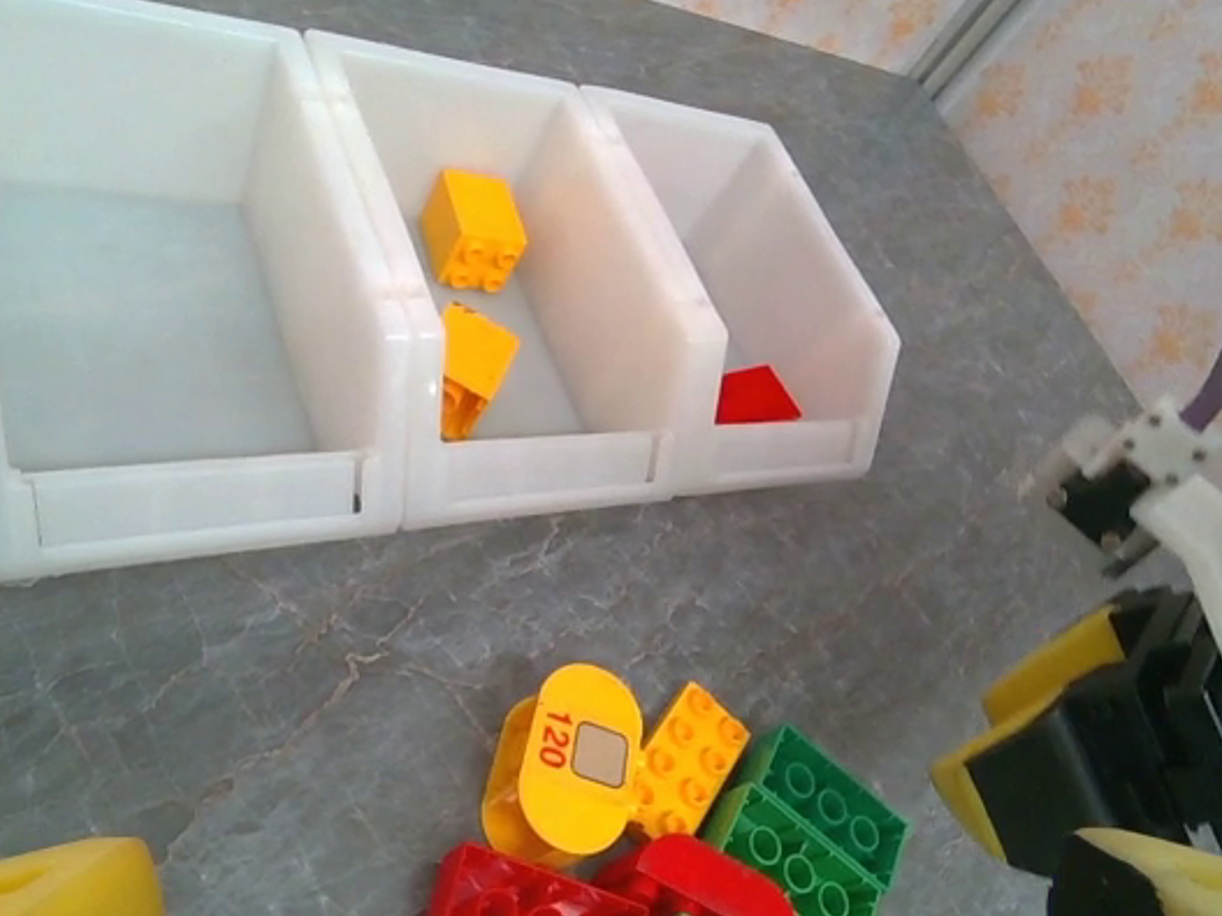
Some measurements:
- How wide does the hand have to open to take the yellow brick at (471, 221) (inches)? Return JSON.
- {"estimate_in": 1.8}
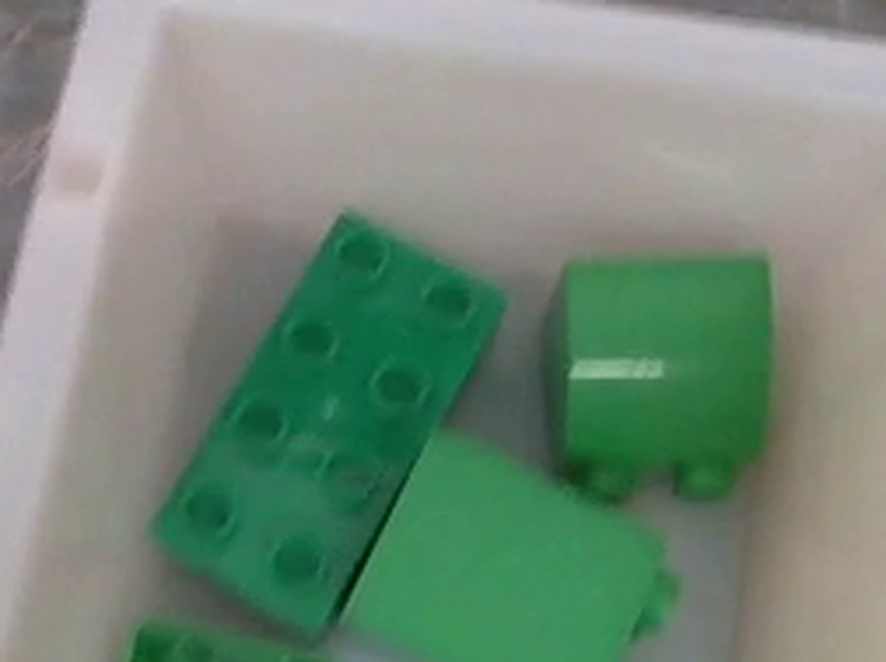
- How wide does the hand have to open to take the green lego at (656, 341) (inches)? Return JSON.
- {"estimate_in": 1.3}
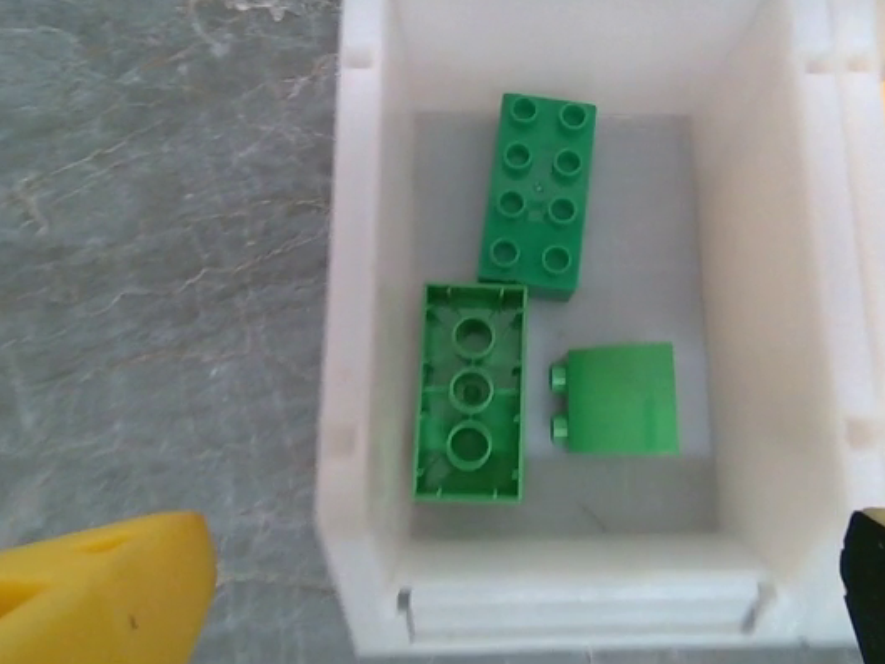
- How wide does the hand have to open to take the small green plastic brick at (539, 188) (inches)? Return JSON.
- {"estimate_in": 1.2}
